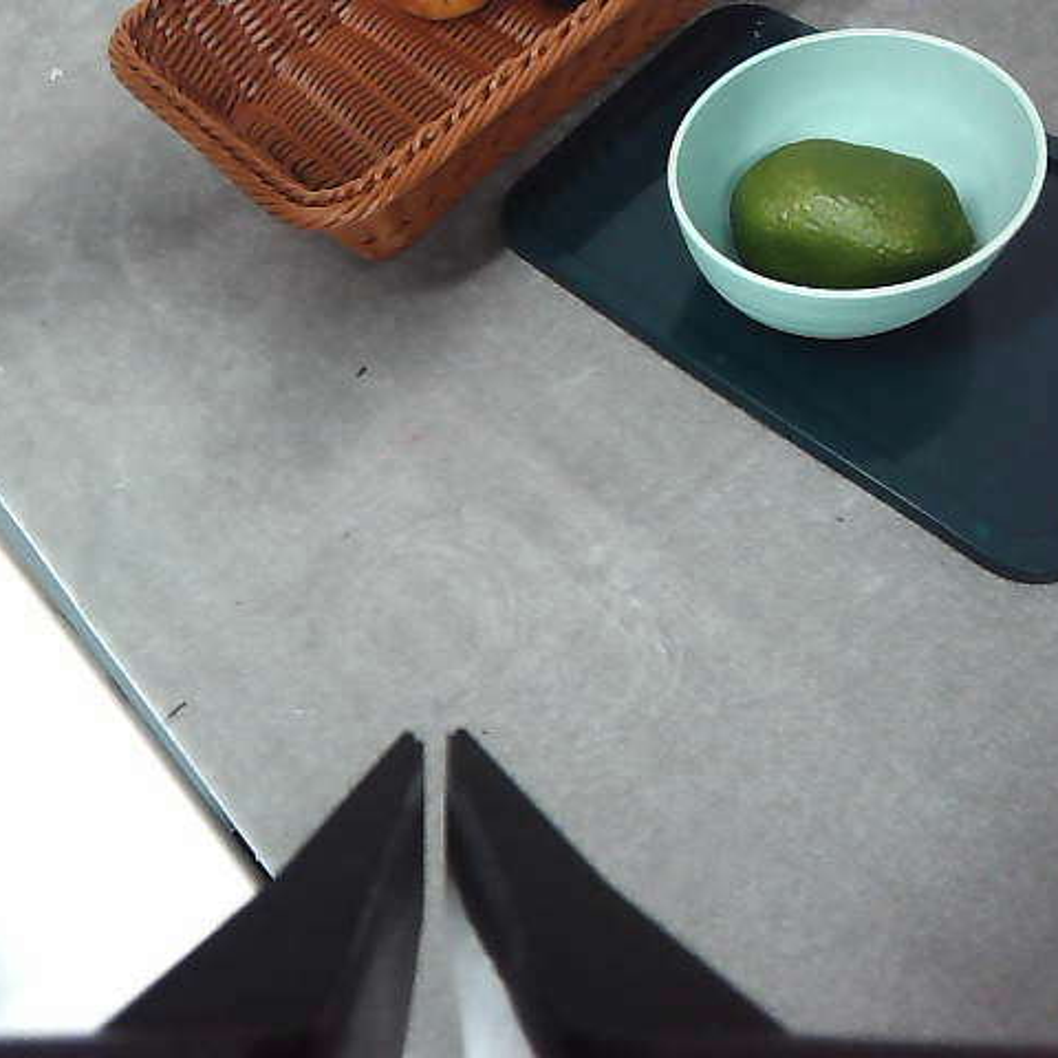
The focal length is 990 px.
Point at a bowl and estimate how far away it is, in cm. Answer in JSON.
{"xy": [743, 115], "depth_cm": 37.3}
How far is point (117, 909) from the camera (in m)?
0.347
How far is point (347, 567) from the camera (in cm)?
38.5
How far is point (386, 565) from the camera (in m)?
0.381
